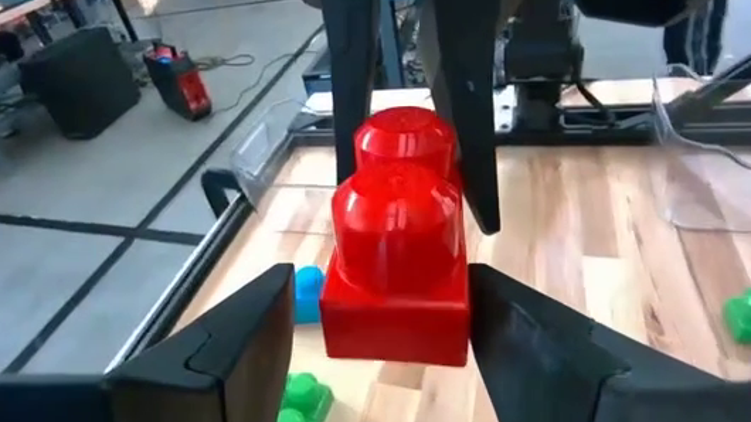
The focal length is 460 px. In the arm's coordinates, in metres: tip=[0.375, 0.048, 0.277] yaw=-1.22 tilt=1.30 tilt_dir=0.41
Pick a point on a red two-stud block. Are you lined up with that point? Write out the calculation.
Red two-stud block: at (397, 238)
Going straight down, the gripper lands at: (385, 286)
Error right in the image ≈ 0.006 m
Error up in the image ≈ -0.011 m (as if seen from straight overhead; perspective puts the point's pixel above the landing spot)
Image right, in the arm's axes = (cos(yaw), sin(yaw)) = (cos(-1.22), sin(-1.22)) = (0.344, -0.939)
Image up, in the arm's axes = (-sin(yaw), cos(yaw)) = (0.939, 0.344)
Move = error right × image right + error up × image up = 0.006 × (0.344, -0.939) + (-0.011) × (0.939, 0.344) = (-0.008, -0.009) m
Goal = tip + move = (0.375, 0.048) + (-0.008, -0.009) = (0.367, 0.039) m
Length of the move = √((-0.008)² + (-0.009)²) = 0.012 m
Lined up (within 0.02 m)? 0.012 < 0.02, so yes
